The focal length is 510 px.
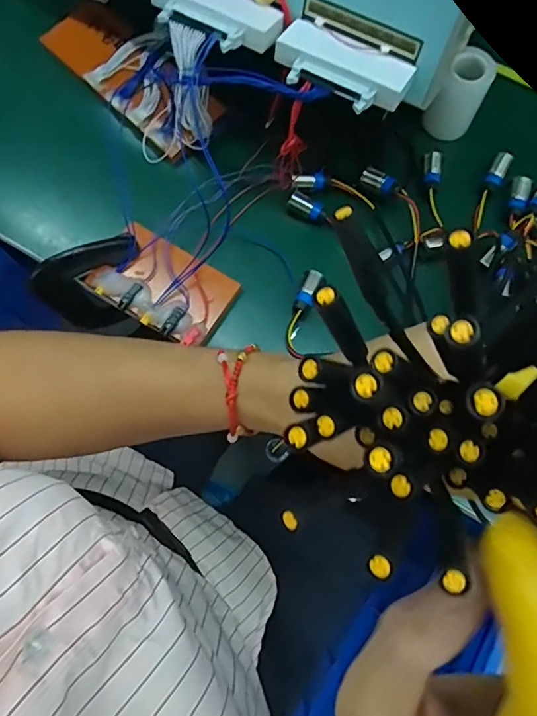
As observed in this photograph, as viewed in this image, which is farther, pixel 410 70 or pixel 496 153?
pixel 496 153

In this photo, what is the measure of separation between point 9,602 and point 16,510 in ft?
0.14

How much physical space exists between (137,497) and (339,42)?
400 mm

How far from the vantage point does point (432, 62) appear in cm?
35.9

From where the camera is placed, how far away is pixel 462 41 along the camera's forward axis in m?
0.40

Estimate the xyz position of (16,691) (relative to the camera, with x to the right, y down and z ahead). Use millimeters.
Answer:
(-93, 123, 187)

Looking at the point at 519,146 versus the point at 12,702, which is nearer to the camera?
the point at 12,702

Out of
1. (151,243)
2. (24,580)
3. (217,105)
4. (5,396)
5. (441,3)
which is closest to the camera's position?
(24,580)

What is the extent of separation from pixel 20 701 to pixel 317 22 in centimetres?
43.7

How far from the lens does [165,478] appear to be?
20.54 inches

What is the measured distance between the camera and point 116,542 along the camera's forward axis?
26.5 centimetres

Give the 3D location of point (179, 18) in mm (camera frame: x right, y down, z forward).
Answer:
(-66, -251, 375)

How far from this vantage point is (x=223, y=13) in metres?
0.37

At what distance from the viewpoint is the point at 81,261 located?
0.43 meters

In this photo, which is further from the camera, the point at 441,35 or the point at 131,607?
the point at 441,35

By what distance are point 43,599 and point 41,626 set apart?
0.01 metres

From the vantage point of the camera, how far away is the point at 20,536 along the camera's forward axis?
22.2 centimetres

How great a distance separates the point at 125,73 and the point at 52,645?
49.2 cm

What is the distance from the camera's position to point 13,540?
218 millimetres

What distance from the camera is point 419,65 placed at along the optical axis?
362 mm

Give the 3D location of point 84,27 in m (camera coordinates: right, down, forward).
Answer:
(-0.184, -0.331, 0.507)

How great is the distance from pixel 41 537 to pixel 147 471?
294 millimetres

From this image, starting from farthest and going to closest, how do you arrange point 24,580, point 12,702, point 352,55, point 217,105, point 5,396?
point 217,105
point 352,55
point 5,396
point 24,580
point 12,702
